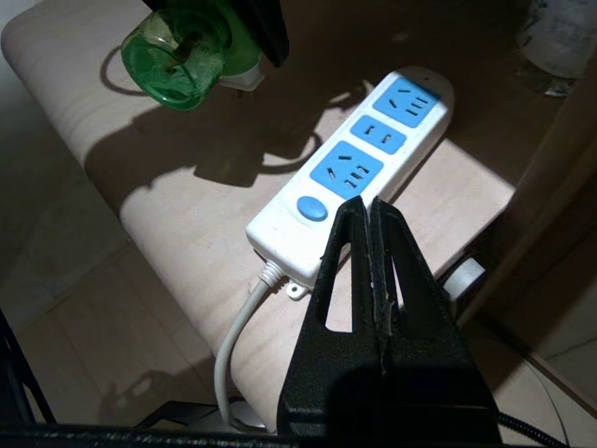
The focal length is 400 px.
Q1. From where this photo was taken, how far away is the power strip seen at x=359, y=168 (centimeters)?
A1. Around 25.6 centimeters.

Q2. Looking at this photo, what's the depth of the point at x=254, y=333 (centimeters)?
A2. Roughly 24.1 centimeters.

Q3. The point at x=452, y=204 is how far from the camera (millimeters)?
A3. Somewhere near 262 millimeters.

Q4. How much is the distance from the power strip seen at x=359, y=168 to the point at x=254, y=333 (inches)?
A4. Close to 4.8 inches.

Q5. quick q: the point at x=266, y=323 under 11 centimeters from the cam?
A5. no

